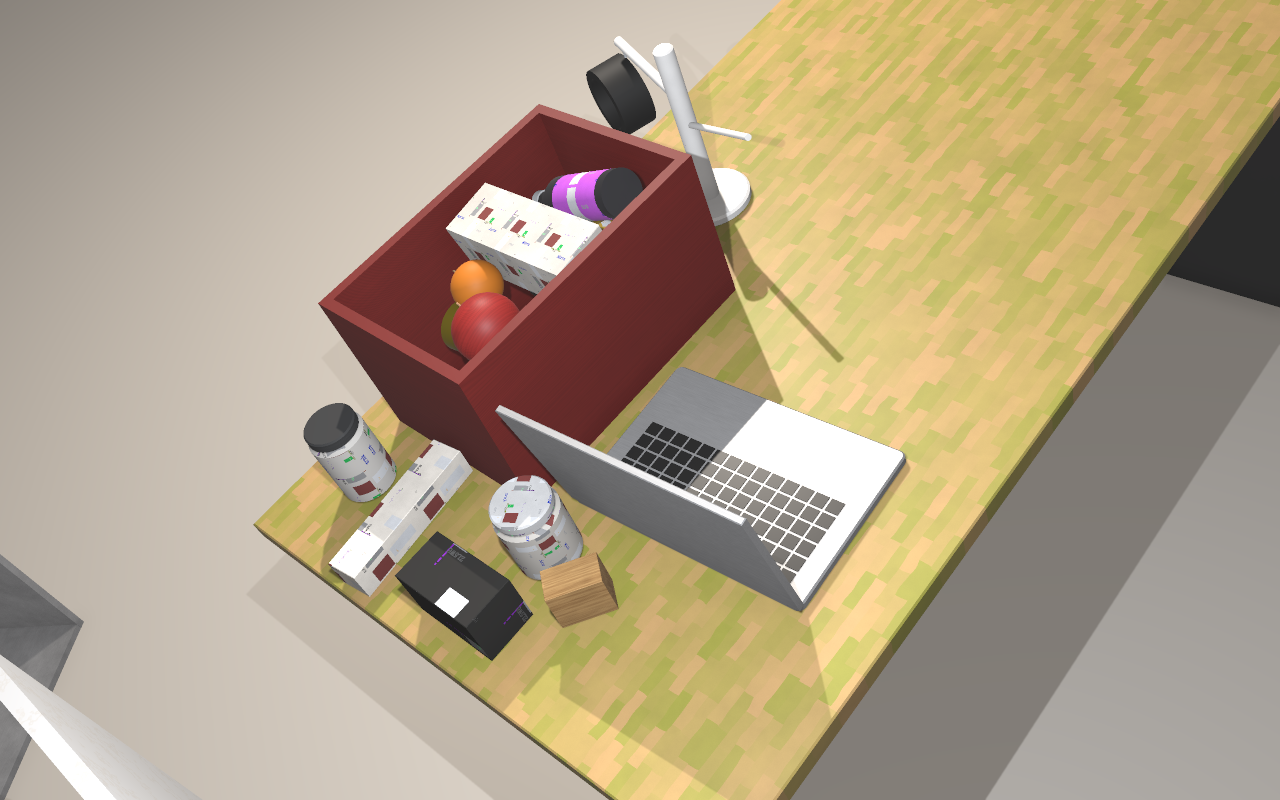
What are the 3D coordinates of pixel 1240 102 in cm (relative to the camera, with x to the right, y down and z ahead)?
(73.3, -36.3, 149.7)

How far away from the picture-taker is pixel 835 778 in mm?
1919

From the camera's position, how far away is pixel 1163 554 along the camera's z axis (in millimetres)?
1998

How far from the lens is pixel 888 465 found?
129.3cm

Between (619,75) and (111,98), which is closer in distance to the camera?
(619,75)

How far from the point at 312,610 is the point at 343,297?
3.948 ft

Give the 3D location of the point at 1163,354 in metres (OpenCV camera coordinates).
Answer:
(0.959, -0.083, 2.246)

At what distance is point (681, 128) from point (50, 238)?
2786mm

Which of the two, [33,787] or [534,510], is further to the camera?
[33,787]

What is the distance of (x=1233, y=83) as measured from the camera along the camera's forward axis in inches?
59.89

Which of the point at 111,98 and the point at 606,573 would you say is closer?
the point at 606,573

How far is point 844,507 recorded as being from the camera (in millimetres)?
1275

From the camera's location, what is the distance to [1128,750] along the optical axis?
181.7cm

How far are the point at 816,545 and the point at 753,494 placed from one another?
0.322 ft

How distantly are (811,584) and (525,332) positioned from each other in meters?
0.396

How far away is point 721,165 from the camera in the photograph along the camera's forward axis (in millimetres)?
1711

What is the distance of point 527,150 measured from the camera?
1.538 meters
